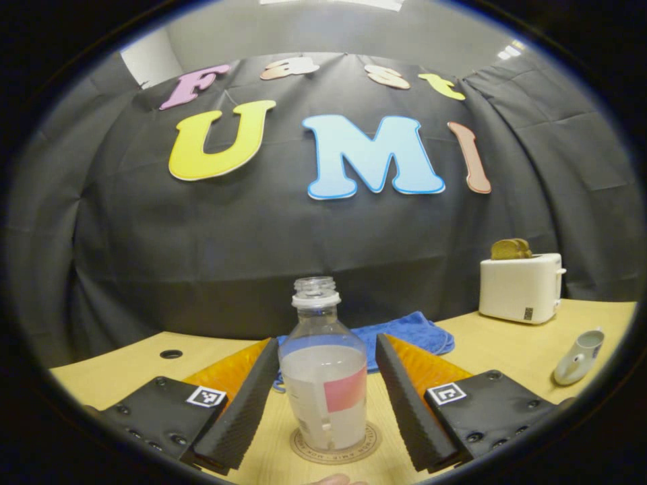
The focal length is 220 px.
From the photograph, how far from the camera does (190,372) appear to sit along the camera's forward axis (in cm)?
28.5

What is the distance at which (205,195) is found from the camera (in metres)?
0.485

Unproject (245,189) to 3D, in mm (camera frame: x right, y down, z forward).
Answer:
(-191, -148, 490)

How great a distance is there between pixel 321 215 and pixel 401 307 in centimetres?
31.9

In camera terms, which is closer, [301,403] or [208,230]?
[301,403]

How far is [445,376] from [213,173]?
0.617 metres

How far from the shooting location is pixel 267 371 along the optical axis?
4.07 inches

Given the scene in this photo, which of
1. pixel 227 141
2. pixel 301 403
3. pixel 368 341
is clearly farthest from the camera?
pixel 227 141

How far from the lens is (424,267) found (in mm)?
490

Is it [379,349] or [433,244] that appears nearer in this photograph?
[379,349]

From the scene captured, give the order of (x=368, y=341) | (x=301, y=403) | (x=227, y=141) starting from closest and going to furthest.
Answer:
(x=301, y=403), (x=368, y=341), (x=227, y=141)

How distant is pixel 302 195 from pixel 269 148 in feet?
0.596

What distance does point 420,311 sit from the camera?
48.9cm

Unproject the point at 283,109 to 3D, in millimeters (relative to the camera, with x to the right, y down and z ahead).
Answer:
(-122, -462, 531)

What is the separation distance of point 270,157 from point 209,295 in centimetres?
42.6

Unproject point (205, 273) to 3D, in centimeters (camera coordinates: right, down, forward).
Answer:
(-28.8, 8.6, 46.6)

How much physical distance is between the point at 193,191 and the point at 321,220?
1.162 feet

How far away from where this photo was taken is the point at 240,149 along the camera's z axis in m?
0.505

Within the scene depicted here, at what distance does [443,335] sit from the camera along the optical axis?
35.0cm

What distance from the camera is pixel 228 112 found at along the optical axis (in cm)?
52.9

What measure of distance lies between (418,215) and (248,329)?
1.760ft

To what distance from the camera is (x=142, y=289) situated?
1.489ft

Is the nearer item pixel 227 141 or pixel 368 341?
pixel 368 341
